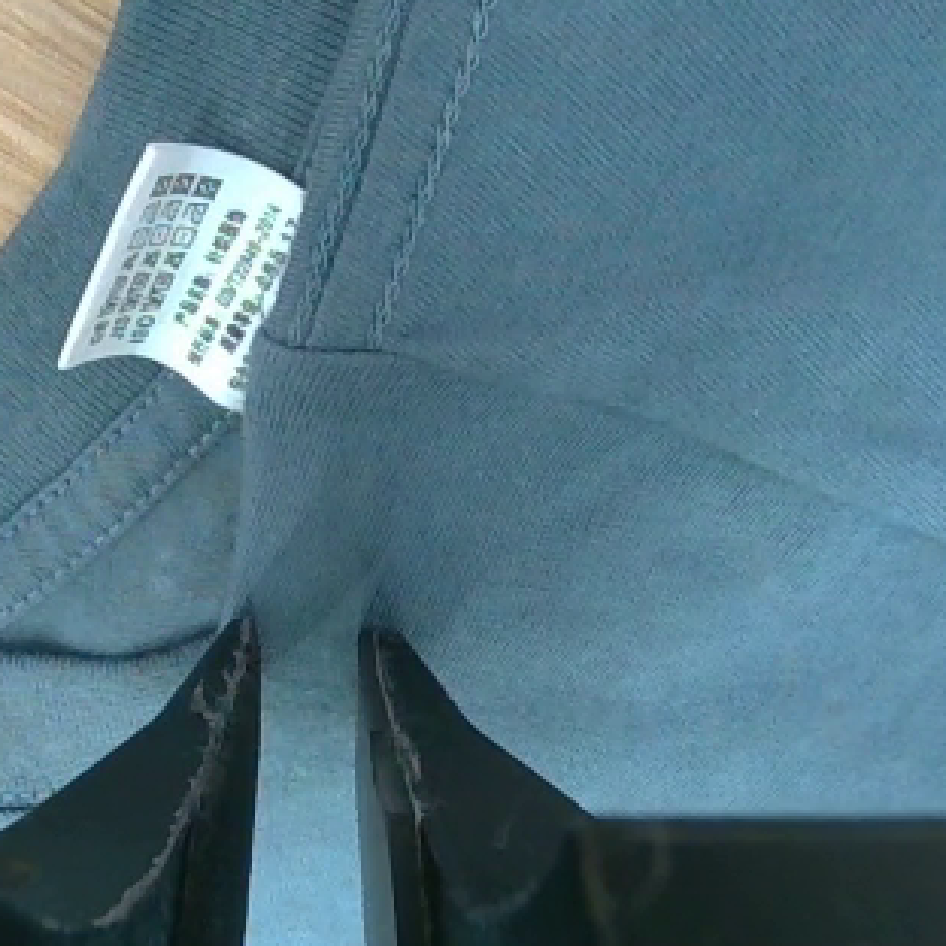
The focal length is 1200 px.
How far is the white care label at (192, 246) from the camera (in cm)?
13.0
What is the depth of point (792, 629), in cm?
16.1
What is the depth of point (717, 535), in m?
0.15
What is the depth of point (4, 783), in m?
0.16
